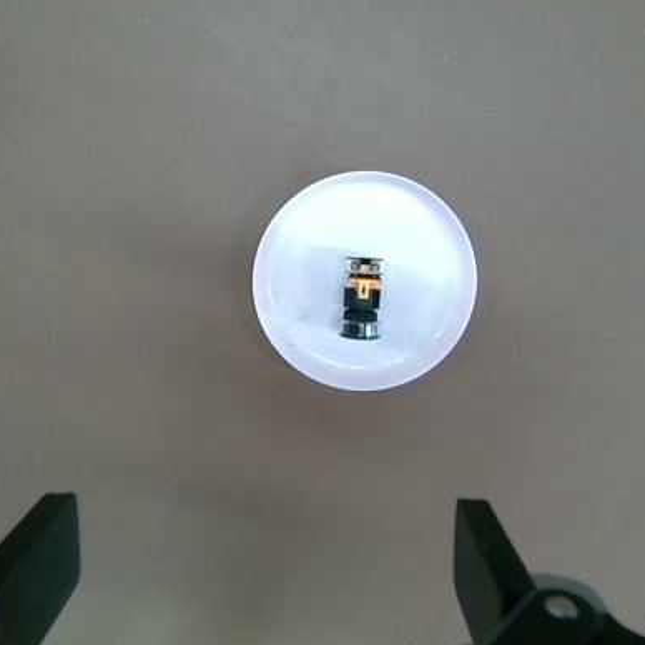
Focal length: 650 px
[INFO] fingers to the plate located at 293,293 forward along the tool axis: 385 mm
[INFO] fingers-to-plate located at 293,293 vertical offset, gripper frame: up by 4 mm
